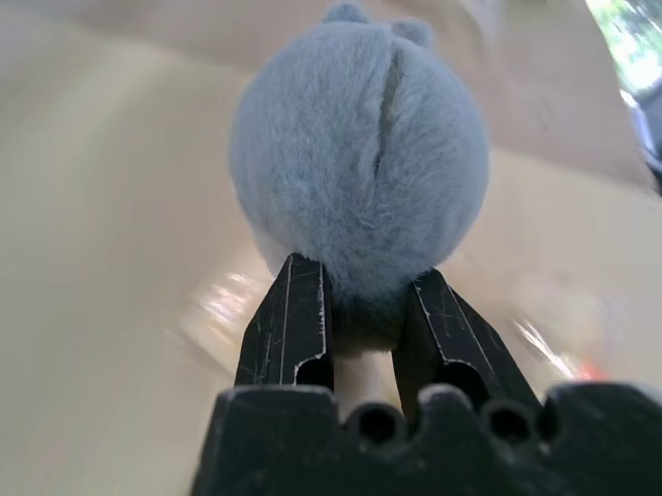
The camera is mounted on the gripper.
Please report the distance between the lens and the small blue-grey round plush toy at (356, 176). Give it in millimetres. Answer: roughly 76 millimetres
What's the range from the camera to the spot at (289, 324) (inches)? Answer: roughly 2.6 inches
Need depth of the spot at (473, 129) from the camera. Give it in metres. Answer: roughly 0.080 metres
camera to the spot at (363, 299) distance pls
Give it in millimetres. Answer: roughly 80 millimetres
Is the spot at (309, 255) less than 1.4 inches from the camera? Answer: no
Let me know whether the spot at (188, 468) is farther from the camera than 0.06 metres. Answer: yes
